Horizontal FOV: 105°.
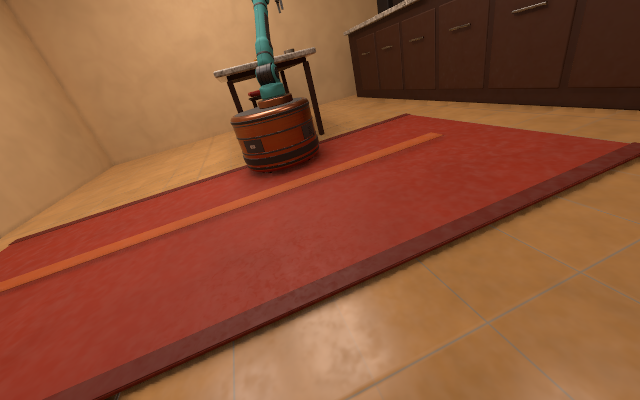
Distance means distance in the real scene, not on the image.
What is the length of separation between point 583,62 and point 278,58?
2.070m

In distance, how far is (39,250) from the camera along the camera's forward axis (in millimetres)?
1540

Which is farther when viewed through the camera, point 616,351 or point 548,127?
point 548,127

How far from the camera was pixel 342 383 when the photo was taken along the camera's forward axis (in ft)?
1.761

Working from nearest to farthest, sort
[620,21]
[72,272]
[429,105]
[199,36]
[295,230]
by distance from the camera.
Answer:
[295,230] < [72,272] < [620,21] < [429,105] < [199,36]

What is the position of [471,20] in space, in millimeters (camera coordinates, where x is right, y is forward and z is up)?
(1242, 2016, 1472)

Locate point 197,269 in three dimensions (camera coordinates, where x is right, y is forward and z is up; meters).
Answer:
(-0.492, 0.988, -0.279)

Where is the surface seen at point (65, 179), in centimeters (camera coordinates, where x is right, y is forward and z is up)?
(-297.3, 287.2, 24.0)

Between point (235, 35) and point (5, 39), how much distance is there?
2.561 meters

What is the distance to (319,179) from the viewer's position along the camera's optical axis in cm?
149.9

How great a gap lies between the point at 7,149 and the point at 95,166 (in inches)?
46.68

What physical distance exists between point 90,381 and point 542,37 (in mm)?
2772

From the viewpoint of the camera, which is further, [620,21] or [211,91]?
[211,91]

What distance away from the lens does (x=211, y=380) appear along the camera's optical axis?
608 mm

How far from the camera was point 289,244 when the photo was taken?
992mm

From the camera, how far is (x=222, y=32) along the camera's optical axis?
3720 millimetres

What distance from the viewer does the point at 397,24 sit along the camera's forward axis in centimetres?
281.0

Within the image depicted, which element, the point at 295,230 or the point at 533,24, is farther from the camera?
the point at 533,24

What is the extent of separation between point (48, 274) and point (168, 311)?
93.1 cm

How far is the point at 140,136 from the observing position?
3898 mm

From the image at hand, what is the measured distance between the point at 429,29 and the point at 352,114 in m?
1.131

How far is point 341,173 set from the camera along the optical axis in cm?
150.1

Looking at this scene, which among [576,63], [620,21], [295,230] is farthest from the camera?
[576,63]
